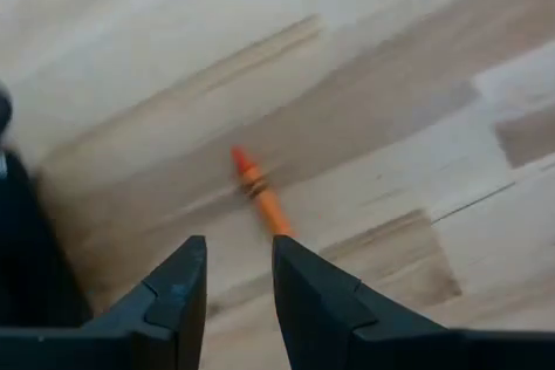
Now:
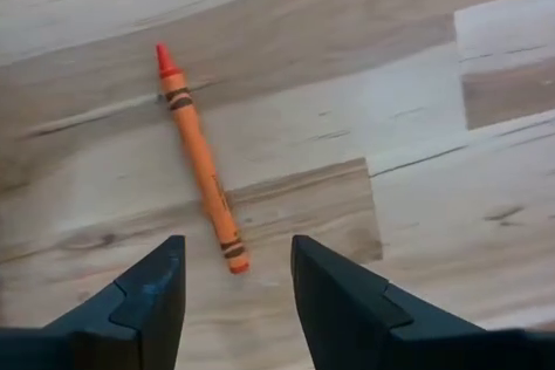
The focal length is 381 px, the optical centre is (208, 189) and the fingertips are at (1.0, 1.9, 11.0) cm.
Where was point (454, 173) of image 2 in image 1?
[510, 208]
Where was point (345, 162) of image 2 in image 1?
[406, 214]
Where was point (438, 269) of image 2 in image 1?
[522, 297]
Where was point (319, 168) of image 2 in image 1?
[384, 223]
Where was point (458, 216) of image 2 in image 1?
[524, 245]
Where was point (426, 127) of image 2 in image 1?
[472, 173]
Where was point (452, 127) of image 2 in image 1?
[495, 168]
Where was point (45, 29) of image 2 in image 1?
[143, 151]
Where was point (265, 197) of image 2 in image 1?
[344, 254]
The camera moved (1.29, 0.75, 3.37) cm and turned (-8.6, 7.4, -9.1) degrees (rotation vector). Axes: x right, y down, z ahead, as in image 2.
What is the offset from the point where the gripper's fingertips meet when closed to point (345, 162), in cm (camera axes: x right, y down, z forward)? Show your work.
Same point in image 1: (406, 214)
Lens distortion: small
Without the rotation = (406, 214) rotated by (8.6, -7.4, 9.1) degrees = (345, 183)
Disparity in y = 183 - 162 = 21 px
Pixels from centre = 183 - 189 = -6 px
Depth = (focal length × move down - pixels from centre × move ahead) / disparity = (381 × 0.75 - (-6) × 3.37) / 21 = (285.75 - (-20.22)) / 21 = 305.97 / 21 = 14.6 cm
Right of the camera = (x - centre x) × depth / focal length = (345 - 208) × 14.6 / 381 = 5.2 cm
Down from the camera = (y - centre y) × depth / focal length = (162 - 189) × 14.6 / 381 = -1.0 cm
From the fingertips = (right, down, depth) - fingertips = (5.2, -1.0, 14.6) - (1.0, 1.9, 11.0) = (4.2, -2.9, 3.6) cm
If I closed now, would that point be between the fingertips? no
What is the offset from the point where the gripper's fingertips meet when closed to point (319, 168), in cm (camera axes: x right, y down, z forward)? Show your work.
Same point in image 1: (384, 223)
Lens distortion: small
Without the rotation = (384, 223) rotated by (8.6, -7.4, 9.1) degrees = (324, 188)
Disparity in y = 188 - 168 = 20 px
Pixels from centre = 188 - 189 = -1 px
Depth = (focal length × move down - pixels from centre × move ahead) / disparity = (381 × 0.75 - (-1) × 3.37) / 20 = (285.75 - (-3.37)) / 20 = 289.12 / 20 = 14.5 cm
Right of the camera = (x - centre x) × depth / focal length = (319 - 208) × 14.5 / 381 = 4.2 cm
Down from the camera = (y - centre y) × depth / focal length = (168 - 189) × 14.5 / 381 = -0.8 cm
From the fingertips = (right, down, depth) - fingertips = (4.2, -0.8, 14.5) - (1.0, 1.9, 11.0) = (3.2, -2.7, 3.5) cm
If I closed now, would that point be between the fingertips? no
